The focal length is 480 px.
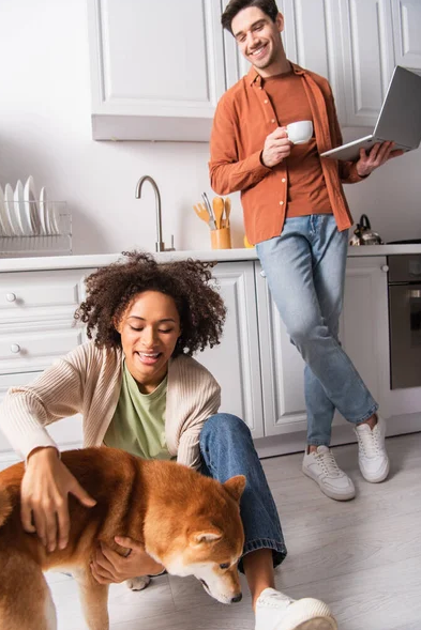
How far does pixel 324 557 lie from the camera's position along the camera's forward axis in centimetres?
125

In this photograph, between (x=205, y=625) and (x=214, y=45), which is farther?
(x=214, y=45)

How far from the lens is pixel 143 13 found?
201cm

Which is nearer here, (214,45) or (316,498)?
(316,498)

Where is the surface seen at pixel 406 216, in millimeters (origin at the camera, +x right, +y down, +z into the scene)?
(1143, -575, 2796)

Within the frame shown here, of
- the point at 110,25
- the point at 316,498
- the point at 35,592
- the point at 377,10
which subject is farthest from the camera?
the point at 377,10

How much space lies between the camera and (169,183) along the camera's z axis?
8.03 feet

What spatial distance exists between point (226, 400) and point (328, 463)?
1.49 ft

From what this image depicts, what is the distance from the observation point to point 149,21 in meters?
2.01

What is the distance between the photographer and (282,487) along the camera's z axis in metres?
1.71

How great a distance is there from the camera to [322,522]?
1436 mm

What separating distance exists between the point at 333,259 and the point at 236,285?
407mm

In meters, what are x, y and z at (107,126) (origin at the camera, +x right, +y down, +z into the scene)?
(-0.47, -0.86, 2.18)

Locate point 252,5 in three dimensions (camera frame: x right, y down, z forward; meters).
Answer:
(0.14, -1.05, 1.62)

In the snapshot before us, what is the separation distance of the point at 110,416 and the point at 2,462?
2.92 feet

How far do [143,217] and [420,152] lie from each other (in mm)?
1703

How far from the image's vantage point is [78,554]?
32.1 inches

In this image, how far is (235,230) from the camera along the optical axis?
8.29 feet

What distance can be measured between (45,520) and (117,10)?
2003 mm

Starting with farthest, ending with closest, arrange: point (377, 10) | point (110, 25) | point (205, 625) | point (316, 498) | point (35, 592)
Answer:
point (377, 10), point (110, 25), point (316, 498), point (205, 625), point (35, 592)

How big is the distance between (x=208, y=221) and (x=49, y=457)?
1.80m

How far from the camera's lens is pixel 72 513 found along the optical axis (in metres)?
0.80
